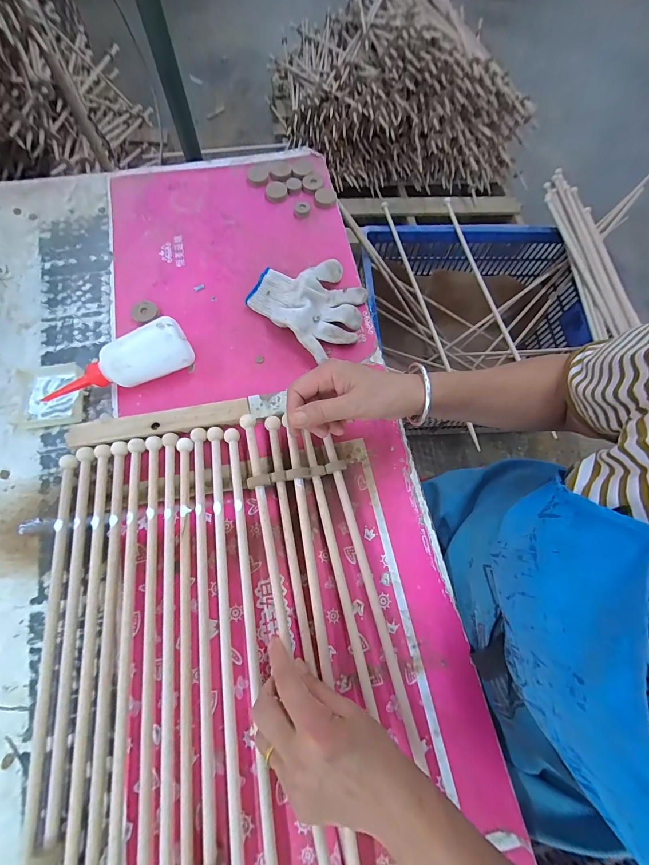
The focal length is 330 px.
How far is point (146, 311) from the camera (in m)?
0.442
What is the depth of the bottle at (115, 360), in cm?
39.9
